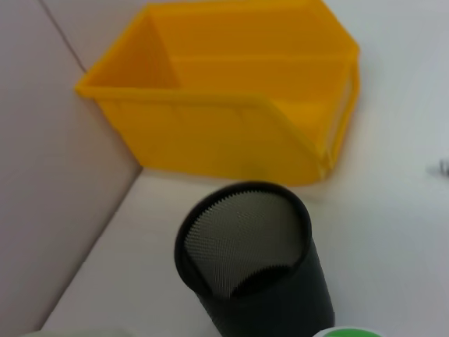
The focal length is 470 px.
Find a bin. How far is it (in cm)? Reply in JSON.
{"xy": [204, 103], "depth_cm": 37.3}
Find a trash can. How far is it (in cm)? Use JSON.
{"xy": [246, 257], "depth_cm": 34.8}
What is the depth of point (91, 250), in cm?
45.5
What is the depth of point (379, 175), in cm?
41.5
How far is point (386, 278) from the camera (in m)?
0.347
